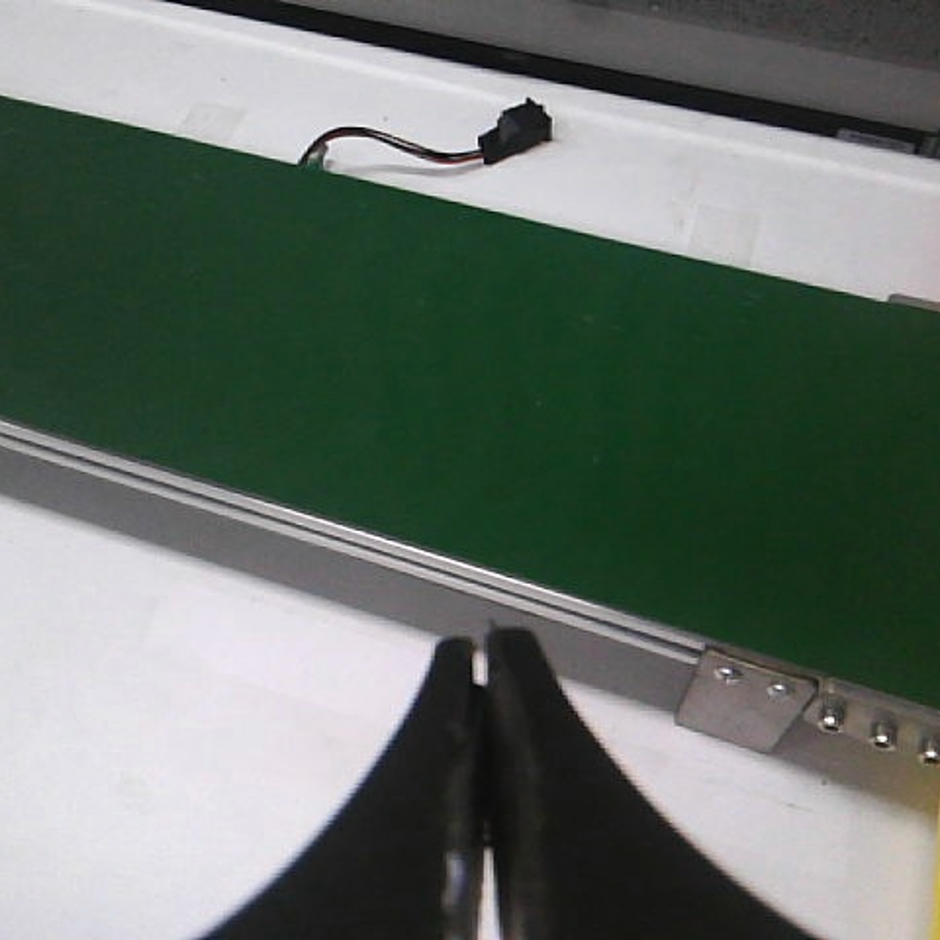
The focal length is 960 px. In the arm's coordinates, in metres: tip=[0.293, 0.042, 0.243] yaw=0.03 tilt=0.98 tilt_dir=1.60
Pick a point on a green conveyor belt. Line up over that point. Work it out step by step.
Green conveyor belt: pixel (839, 484)
Going straight down, the gripper lands at: (509, 938)
Error right in the image ≈ 0.111 m
Error up in the image ≈ 0.130 m
Image right, in the arm's axes = (cos(yaw), sin(yaw)) = (cos(0.03), sin(0.03)) = (1.000, 0.030)
Image up, in the arm's axes = (-sin(yaw), cos(yaw)) = (-0.030, 1.000)
Move = error right · image right + error up · image up = 0.111 · (1.000, 0.030) + 0.130 · (-0.030, 1.000) = (0.107, 0.133) m
Goal = tip + move = (0.293, 0.042) + (0.107, 0.133) = (0.400, 0.175) m
Length of the move = √(0.107² + 0.133²) = 0.171 m
Lined up before moving (within 0.02 m)? 0.171 ≥ 0.02, so no
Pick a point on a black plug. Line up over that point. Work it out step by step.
Black plug: pixel (525, 126)
Going straight down, the gripper lands at: (509, 938)
Error right in the image ≈ 0.019 m
Error up in the image ≈ 0.383 m
Image right, in the arm's axes = (cos(yaw), sin(yaw)) = (cos(0.03), sin(0.03)) = (1.000, 0.030)
Image up, in the arm's axes = (-sin(yaw), cos(yaw)) = (-0.030, 1.000)
Move = error right · image right + error up · image up = 0.019 · (1.000, 0.030) + 0.383 · (-0.030, 1.000) = (0.008, 0.384) m
Goal = tip + move = (0.293, 0.042) + (0.008, 0.384) = (0.301, 0.426) m
Length of the move = √(0.008² + 0.384²) = 0.384 m
Lined up before moving (within 0.02 m)? 0.384 ≥ 0.02, so no
